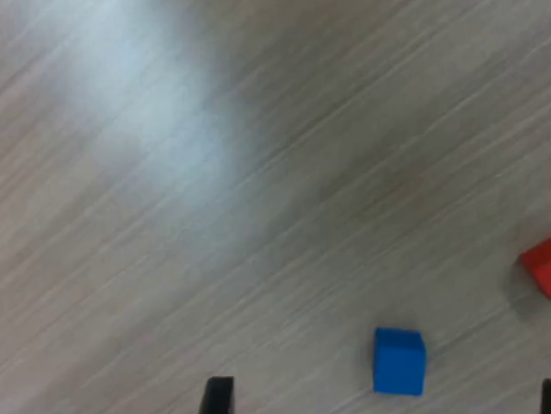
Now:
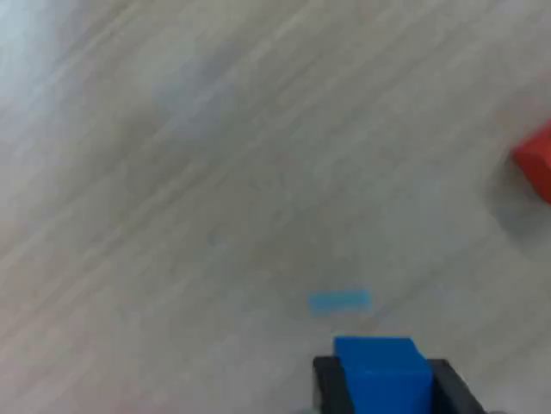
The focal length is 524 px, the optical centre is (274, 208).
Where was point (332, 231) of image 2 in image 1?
[396, 300]
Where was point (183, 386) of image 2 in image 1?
[293, 390]
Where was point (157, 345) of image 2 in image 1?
[278, 362]
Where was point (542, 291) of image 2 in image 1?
[539, 350]
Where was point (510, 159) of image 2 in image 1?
[517, 262]
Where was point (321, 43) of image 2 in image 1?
[394, 184]
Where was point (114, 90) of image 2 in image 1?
[263, 206]
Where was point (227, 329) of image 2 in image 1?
[323, 357]
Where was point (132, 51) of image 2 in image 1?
[276, 184]
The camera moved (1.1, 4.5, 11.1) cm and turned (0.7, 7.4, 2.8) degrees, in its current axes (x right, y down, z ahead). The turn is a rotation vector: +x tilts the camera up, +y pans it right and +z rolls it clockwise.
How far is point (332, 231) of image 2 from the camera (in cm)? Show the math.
Match in image 1: (396, 300)
Lens distortion: small
Without the rotation = (396, 300) rotated by (-0.7, -7.4, -2.8) degrees = (331, 300)
Parallax in y = 300 - 231 = 69 px
Pixels from centre = 300 - 208 = 92 px
Depth = (focal length * move down - pixels from centre * move ahead) / parallax = (524 * 4.5 - 92 * 11.1) / 69 = (2358 - 1021.2) / 69 = 1336.8 / 69 = 19.4 cm
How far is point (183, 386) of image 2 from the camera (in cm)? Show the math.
Match in image 1: (293, 390)
Lens distortion: small
Without the rotation = (293, 390) rotated by (-0.7, -7.4, -2.8) degrees = (234, 398)
Parallax in x = 234 - 183 = 51 px
Pixels from centre = 234 - 274 = -40 px
Depth = (focal length * move right - pixels from centre * move ahead) / parallax = (524 * 1.1 - (-40) * 11.1) / 51 = (576.4 - (-444)) / 51 = 1020.4 / 51 = 20.0 cm
